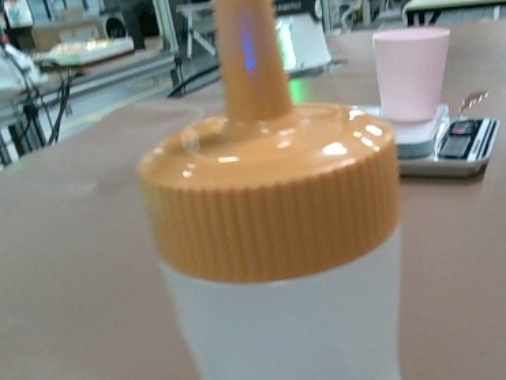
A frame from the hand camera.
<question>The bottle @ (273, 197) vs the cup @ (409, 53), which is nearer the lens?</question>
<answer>the bottle</answer>
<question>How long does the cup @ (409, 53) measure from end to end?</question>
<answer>97 mm</answer>
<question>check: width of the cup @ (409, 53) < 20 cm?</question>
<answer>yep</answer>
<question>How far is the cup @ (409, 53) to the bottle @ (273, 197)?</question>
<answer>467 mm</answer>
